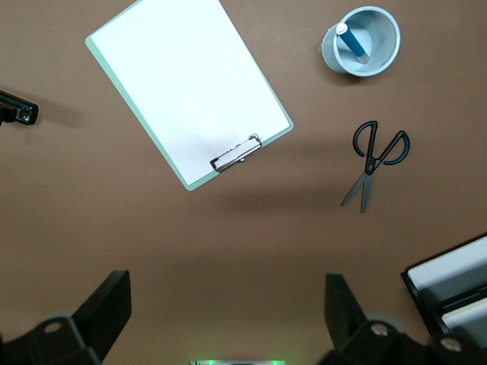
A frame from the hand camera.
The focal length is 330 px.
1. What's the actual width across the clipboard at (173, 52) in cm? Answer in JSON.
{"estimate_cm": 21.9}
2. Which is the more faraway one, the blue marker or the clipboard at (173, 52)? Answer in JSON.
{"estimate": "clipboard"}
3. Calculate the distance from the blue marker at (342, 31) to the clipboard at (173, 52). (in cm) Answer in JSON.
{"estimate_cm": 27.3}
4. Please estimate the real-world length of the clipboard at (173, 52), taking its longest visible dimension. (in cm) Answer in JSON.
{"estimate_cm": 30.8}
